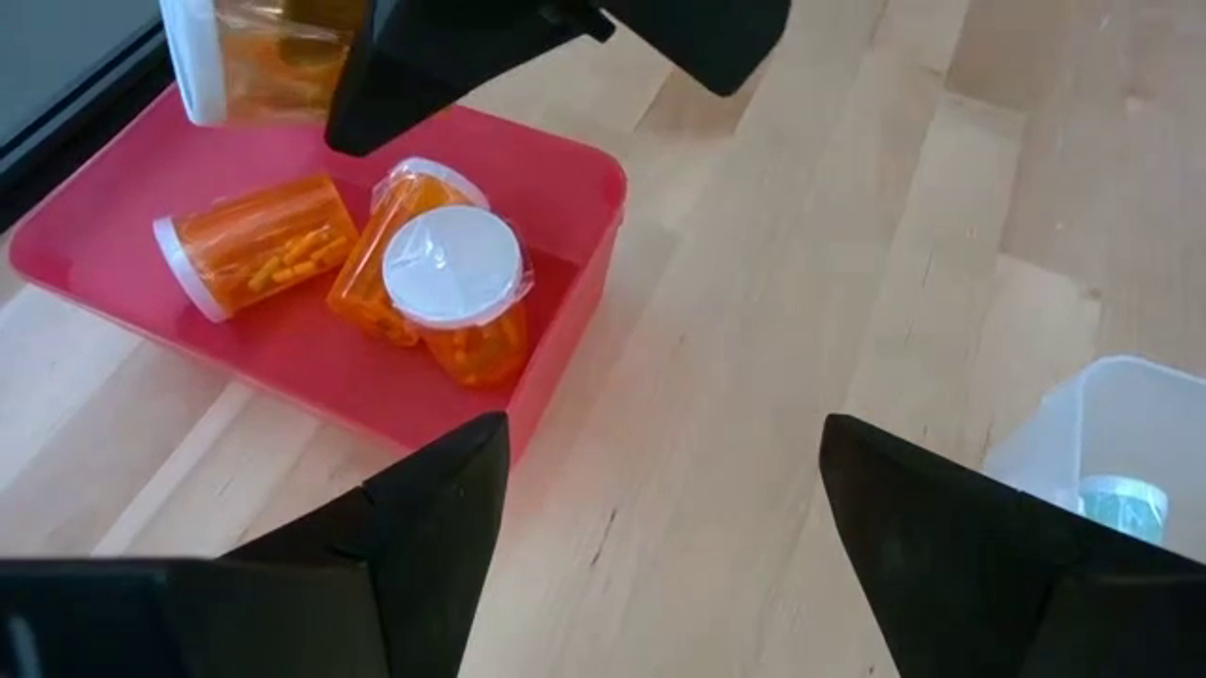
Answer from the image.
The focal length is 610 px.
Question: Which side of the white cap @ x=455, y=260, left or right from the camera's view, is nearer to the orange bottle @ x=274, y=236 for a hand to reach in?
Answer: left

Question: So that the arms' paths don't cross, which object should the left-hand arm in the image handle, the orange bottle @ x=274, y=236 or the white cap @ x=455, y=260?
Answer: the orange bottle

